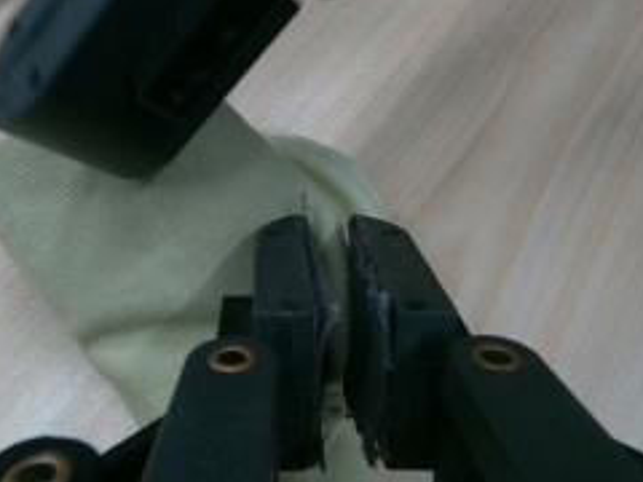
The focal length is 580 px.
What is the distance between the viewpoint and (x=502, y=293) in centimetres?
13.6

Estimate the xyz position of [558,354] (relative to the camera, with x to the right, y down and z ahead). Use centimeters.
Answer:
(5.1, 2.5, 13.1)

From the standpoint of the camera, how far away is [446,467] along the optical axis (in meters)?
0.072

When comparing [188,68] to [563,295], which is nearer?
[188,68]

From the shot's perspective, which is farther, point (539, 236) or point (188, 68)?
point (539, 236)

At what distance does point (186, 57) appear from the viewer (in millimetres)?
71

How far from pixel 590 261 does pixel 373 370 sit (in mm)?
87

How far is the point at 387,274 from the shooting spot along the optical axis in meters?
0.082

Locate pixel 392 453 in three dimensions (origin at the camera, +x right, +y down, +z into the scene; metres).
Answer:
(0.009, 0.027, 0.074)

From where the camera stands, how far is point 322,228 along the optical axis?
0.103 meters

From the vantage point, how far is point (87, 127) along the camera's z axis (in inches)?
2.87

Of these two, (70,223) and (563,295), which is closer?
(70,223)

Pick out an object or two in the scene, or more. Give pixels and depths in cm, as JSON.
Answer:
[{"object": "pale green cloth", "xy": [116, 236], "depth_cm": 9.1}]

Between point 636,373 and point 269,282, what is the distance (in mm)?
94

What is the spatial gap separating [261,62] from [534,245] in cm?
8.7

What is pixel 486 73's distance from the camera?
0.167 meters

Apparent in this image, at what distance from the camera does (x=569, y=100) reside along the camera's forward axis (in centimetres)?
16.5

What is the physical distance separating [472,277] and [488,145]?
3.9cm
